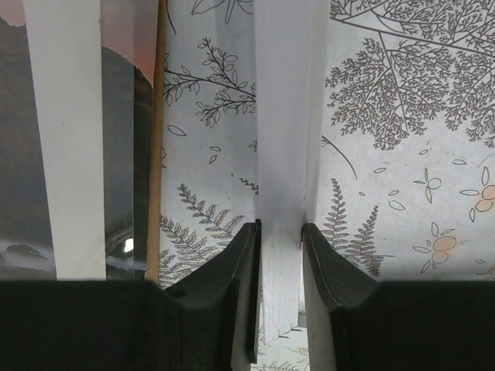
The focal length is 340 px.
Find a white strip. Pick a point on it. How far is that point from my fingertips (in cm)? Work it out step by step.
Where the fingertips would meet: pixel (282, 226), depth: about 14.9 cm
White strip: pixel (61, 9), depth: about 11.9 cm
Ahead = object depth - fingertip depth = 11.9 - 14.9 = -3.0 cm
Right of the fingertips: about -7.8 cm
Down from the fingertips: about -8.0 cm
Distance = sqrt(ahead^2 + right^2 + down^2) = sqrt((-3.0)^2 + (-7.8)^2 + (-8.0)^2) = 11.6 cm
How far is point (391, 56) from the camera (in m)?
0.136
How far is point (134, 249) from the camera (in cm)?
17.5
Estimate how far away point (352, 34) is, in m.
0.131
